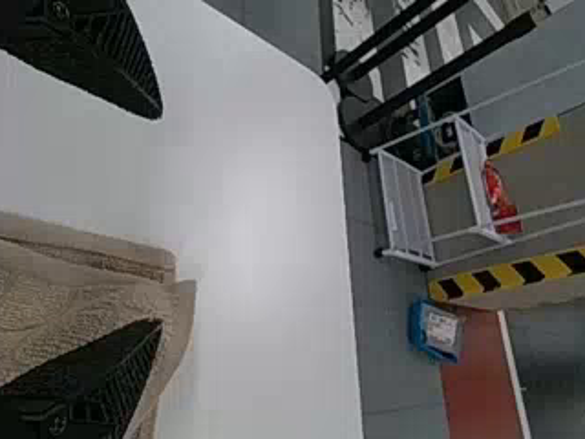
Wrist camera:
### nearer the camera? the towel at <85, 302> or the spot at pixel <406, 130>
the towel at <85, 302>

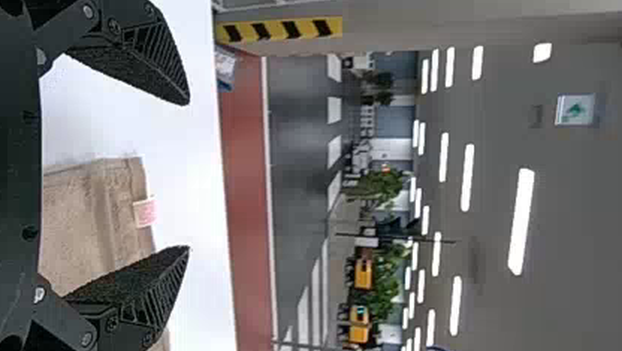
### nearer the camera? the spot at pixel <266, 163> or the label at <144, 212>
the label at <144, 212>

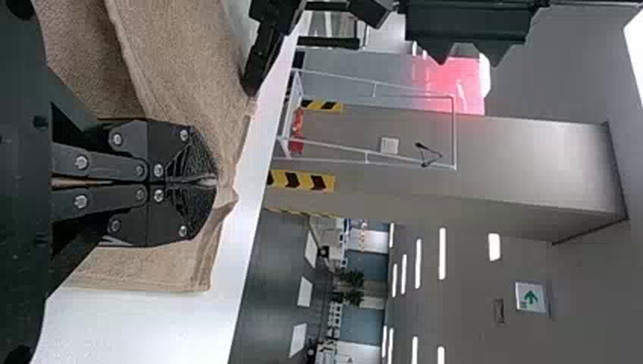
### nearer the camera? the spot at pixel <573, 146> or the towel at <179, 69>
the towel at <179, 69>

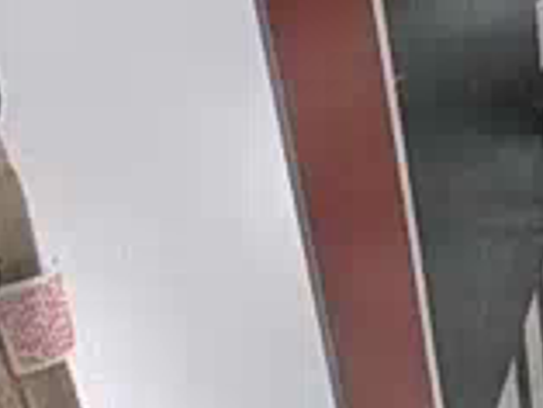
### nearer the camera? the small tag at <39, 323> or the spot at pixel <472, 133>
the small tag at <39, 323>

